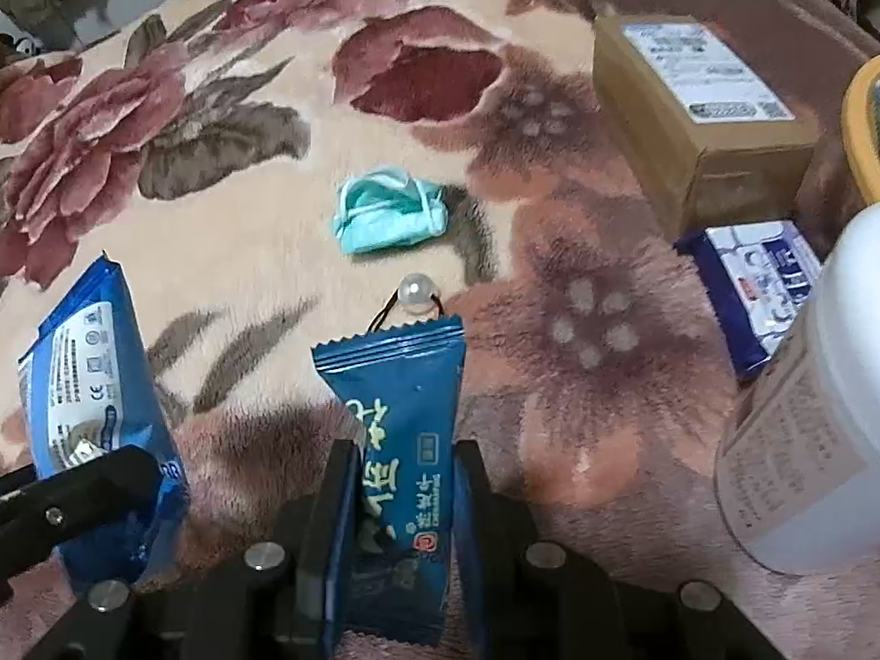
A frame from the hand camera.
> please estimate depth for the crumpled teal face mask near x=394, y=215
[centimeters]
32.4 cm
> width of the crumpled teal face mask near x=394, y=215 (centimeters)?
7.3 cm
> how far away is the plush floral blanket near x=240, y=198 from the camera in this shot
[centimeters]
42.6 cm
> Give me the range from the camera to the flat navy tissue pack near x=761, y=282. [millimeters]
227 mm
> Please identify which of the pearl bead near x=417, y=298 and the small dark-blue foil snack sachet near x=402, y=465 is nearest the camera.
The small dark-blue foil snack sachet
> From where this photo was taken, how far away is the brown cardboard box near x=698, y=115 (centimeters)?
23.0 cm
